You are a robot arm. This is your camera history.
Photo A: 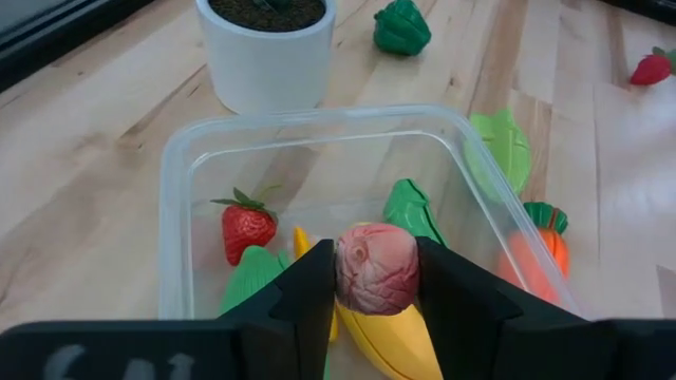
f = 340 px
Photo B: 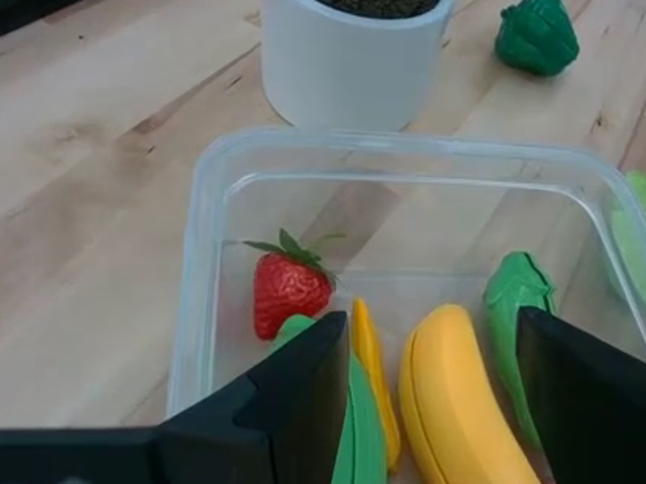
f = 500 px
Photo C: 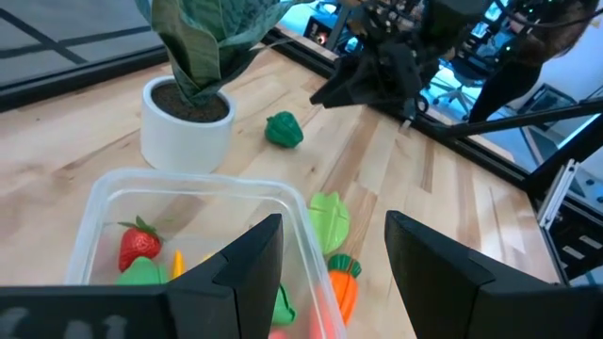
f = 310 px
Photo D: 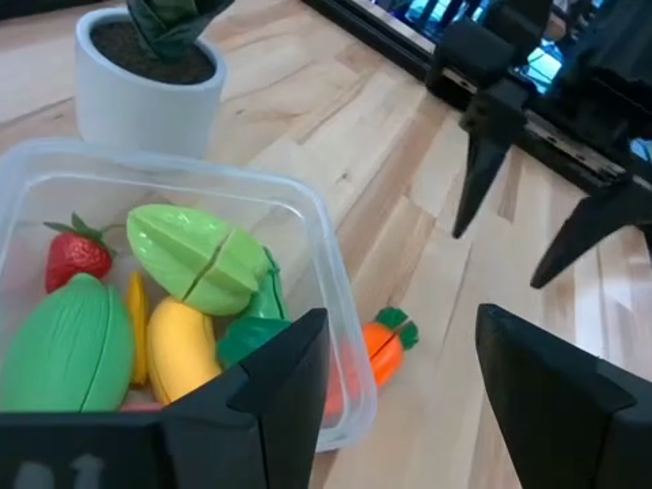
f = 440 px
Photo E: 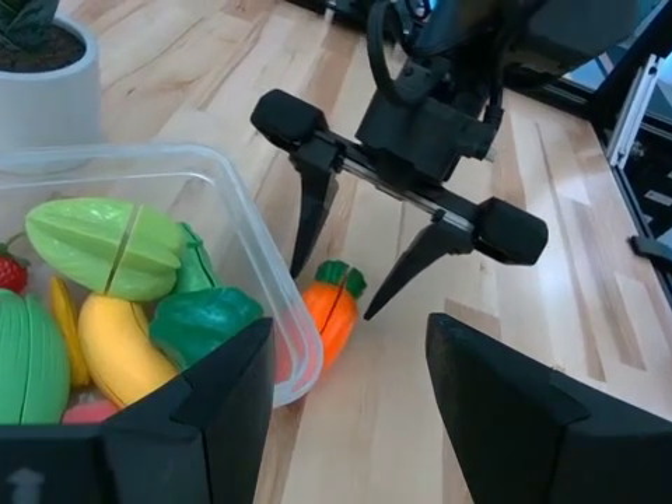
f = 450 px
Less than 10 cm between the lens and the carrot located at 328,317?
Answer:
No.
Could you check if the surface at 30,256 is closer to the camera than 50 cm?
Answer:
Yes.
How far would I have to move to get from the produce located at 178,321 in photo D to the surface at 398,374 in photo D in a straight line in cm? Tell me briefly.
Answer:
Roughly 15.6 cm in a straight line.
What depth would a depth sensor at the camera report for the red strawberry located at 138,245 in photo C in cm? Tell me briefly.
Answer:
I'd estimate 23.6 cm.
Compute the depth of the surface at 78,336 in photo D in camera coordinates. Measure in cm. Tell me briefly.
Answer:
Roughly 19.9 cm.
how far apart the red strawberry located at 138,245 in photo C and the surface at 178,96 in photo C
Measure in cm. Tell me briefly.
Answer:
About 16.4 cm apart.
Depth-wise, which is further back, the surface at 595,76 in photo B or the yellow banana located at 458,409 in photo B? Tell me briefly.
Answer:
The surface at 595,76 in photo B is deeper.
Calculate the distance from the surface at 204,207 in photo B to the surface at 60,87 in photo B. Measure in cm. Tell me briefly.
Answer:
About 16.3 cm apart.
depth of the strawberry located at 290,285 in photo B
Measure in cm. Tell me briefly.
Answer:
Close to 19.0 cm.
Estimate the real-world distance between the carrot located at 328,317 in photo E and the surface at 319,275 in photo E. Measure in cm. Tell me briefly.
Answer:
I'd say 3.2 cm.
